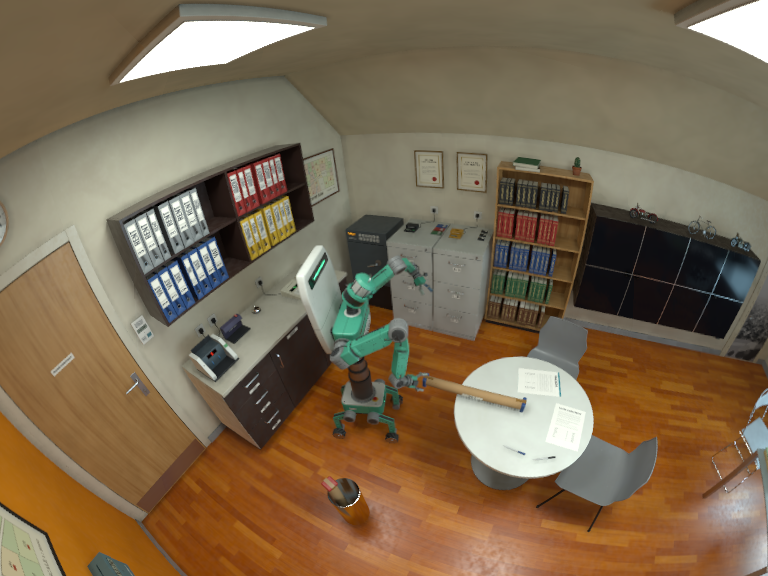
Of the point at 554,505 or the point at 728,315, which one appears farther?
the point at 728,315

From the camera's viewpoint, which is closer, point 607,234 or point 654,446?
point 654,446

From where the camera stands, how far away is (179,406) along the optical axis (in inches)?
80.87

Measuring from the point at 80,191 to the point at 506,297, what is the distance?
369.1 centimetres

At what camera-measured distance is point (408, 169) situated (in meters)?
3.215

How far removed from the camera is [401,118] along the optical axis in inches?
108.34

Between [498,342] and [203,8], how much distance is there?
3430 millimetres

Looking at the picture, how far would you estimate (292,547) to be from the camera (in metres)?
1.645

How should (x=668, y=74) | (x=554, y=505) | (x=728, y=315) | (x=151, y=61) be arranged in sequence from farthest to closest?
(x=728, y=315) → (x=554, y=505) → (x=668, y=74) → (x=151, y=61)

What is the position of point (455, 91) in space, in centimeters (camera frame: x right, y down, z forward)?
(57.4, -157.8, 217.2)

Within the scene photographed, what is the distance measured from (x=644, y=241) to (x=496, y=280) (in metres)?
1.554

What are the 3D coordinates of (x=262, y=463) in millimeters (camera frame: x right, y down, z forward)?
(-1013, 1463, 2238)

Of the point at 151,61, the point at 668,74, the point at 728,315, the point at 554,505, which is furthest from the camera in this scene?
the point at 728,315

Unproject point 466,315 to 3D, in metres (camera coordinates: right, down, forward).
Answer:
(0.832, 0.277, 3.123)

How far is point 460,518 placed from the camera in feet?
5.812

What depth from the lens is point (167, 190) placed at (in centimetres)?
163.2

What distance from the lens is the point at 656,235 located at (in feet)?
6.578

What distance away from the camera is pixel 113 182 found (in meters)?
1.361

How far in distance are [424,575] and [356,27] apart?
3.075m

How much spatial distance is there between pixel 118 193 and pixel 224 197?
758mm

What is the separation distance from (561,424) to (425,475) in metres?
1.098

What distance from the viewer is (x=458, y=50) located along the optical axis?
1.720 metres

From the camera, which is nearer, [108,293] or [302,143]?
[108,293]
